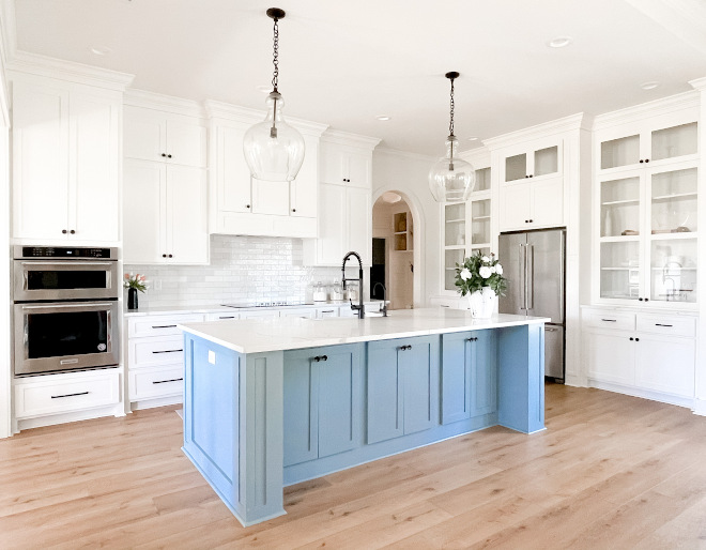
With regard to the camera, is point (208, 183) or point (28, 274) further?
point (208, 183)

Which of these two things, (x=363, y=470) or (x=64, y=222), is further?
(x=64, y=222)

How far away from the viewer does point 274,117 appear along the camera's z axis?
2793 millimetres

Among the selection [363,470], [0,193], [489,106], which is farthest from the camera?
[489,106]

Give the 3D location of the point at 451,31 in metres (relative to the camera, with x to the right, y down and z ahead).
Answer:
(0.68, -1.67, 3.34)

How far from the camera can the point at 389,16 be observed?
10.3 feet

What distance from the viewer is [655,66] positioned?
3.92m

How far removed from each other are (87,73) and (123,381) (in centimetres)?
257

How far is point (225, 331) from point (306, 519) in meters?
1.11

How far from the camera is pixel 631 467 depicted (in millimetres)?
3104

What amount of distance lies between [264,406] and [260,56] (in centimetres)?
269

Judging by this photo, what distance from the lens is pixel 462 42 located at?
3498 mm

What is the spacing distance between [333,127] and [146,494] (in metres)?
4.24

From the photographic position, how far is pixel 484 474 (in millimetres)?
2980

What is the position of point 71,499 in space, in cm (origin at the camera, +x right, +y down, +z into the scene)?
(-153, 122, 264)

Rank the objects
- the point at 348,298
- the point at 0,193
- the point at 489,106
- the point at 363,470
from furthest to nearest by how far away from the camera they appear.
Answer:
the point at 348,298, the point at 489,106, the point at 0,193, the point at 363,470

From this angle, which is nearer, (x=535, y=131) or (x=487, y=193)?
(x=535, y=131)

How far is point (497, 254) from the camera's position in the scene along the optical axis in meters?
6.07

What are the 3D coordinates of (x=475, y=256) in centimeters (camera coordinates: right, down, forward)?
(95, -15, 378)

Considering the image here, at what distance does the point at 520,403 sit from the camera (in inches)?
147

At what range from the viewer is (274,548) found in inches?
86.0

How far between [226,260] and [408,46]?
2944 mm

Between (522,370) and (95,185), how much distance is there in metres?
3.75
